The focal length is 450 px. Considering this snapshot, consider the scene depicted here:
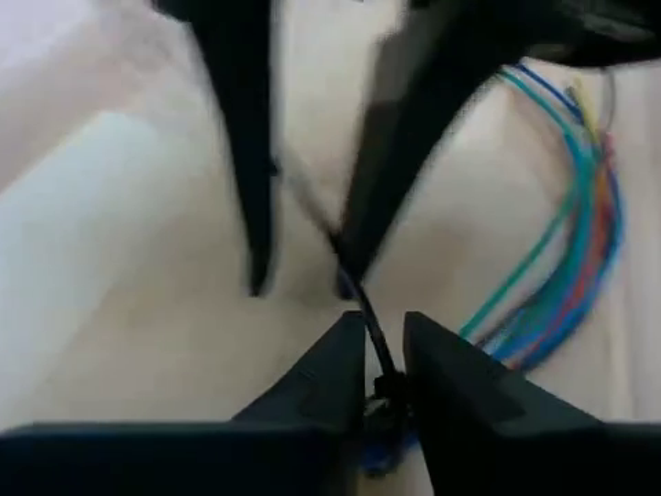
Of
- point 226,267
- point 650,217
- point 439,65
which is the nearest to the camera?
point 439,65

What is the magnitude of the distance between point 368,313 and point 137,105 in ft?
0.382

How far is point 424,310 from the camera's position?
139 millimetres

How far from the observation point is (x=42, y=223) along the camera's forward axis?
0.135 m

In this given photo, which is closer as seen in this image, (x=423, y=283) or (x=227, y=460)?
(x=227, y=460)

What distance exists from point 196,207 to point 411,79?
0.267 ft

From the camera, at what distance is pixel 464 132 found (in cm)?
19.1

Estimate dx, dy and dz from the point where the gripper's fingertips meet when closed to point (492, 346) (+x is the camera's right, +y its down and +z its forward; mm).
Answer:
(37, 10, 28)

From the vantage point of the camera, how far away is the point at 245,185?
11.4cm

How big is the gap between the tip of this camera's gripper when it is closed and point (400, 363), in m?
0.024

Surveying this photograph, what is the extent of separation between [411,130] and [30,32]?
168mm

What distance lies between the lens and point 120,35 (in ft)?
0.622

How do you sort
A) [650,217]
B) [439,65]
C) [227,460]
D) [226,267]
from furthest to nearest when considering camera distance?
[650,217] > [226,267] > [439,65] > [227,460]

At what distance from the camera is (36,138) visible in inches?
5.99

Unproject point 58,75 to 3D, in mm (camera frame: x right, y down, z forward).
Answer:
(-102, -65, 170)

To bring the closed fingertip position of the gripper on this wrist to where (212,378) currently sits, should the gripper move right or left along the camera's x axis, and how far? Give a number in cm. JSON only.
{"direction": "left", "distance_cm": 4.5}

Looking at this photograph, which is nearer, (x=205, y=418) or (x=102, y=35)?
(x=205, y=418)

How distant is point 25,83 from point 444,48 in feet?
0.504

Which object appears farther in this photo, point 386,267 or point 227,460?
point 386,267

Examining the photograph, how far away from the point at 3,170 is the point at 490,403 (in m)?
0.157

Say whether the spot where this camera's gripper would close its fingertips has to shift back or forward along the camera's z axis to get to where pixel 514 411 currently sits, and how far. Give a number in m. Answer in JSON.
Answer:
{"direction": "back", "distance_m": 0.050}

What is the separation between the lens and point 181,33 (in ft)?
0.646

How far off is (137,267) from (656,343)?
17.2 centimetres

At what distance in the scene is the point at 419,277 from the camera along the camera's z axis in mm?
146

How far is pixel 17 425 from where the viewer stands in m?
0.106

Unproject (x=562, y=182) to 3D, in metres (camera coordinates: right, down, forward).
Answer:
(0.098, -0.028, 0.185)

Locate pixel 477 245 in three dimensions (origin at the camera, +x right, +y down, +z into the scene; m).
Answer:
(0.052, -0.001, 0.157)
